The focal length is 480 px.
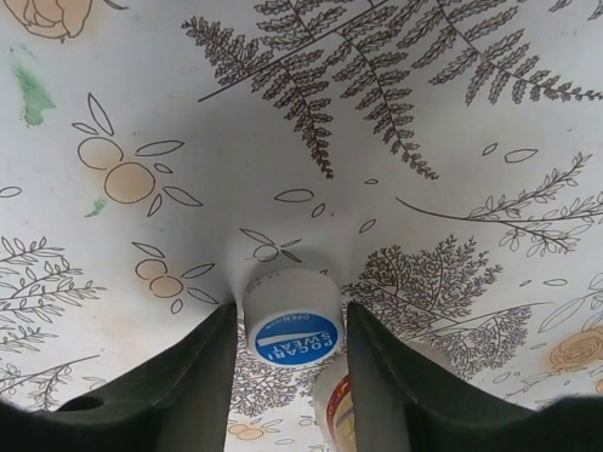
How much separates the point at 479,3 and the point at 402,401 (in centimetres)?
8.1

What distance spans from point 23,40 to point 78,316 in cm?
8.2

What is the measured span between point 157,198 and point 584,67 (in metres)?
0.106

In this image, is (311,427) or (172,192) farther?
(311,427)

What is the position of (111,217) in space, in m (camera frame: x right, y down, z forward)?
(-0.049, -0.002, 0.121)

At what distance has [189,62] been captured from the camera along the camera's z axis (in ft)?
0.326

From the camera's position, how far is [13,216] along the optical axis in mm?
117

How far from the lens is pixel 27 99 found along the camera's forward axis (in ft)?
0.327

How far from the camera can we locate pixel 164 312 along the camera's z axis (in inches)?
5.73

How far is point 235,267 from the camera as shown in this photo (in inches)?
5.41

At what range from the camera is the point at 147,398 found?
7.0 cm

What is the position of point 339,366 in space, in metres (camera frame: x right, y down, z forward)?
(0.013, 0.050, 0.166)

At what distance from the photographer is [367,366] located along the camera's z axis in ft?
0.293

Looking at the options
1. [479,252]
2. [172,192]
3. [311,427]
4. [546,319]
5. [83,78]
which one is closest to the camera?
[83,78]

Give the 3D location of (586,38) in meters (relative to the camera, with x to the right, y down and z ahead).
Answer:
(0.063, -0.042, 0.107)

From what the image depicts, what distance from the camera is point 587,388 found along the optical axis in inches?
8.37

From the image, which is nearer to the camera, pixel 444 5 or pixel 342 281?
pixel 444 5

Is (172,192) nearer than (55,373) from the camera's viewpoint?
Yes

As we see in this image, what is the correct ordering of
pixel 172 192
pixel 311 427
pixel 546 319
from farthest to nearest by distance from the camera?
pixel 311 427 → pixel 546 319 → pixel 172 192

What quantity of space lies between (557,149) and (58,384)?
0.174 metres

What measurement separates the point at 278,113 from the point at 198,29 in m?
0.024

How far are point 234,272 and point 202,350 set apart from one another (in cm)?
4.4

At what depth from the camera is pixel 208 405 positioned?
0.090m
